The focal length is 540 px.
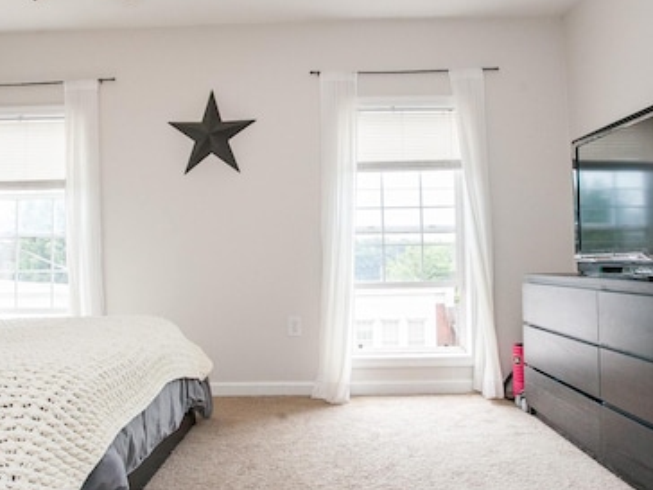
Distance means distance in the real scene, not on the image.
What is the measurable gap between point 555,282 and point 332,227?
1436 mm

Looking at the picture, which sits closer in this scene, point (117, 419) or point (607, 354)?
point (117, 419)

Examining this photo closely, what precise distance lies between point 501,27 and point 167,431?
3.25 metres

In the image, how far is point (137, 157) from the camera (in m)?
3.71

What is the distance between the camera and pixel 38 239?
3796 millimetres

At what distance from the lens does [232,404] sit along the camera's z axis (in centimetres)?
338

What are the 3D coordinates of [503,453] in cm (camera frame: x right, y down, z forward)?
(80, 94, 249)

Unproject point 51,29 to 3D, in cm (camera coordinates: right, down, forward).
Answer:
(-190, -149, 370)

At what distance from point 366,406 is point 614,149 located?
1.97 meters

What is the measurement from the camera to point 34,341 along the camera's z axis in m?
1.89

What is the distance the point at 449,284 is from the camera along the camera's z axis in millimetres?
3756

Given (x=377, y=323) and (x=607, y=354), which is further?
(x=377, y=323)

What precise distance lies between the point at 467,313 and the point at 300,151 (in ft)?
5.13

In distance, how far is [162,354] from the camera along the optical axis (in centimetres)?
225

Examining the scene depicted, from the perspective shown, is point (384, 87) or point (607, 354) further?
point (384, 87)

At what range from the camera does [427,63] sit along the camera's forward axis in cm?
369

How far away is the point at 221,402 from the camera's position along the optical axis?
343cm

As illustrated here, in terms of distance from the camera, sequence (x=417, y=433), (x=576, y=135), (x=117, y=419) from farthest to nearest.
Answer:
(x=576, y=135) → (x=417, y=433) → (x=117, y=419)

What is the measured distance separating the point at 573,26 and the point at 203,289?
303 cm

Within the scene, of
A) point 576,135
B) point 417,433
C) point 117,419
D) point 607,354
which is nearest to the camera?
point 117,419

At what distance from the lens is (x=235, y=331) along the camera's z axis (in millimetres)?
3657

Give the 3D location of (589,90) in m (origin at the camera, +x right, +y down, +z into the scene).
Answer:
(1.66, -0.97, 3.42)

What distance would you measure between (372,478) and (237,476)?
1.79ft
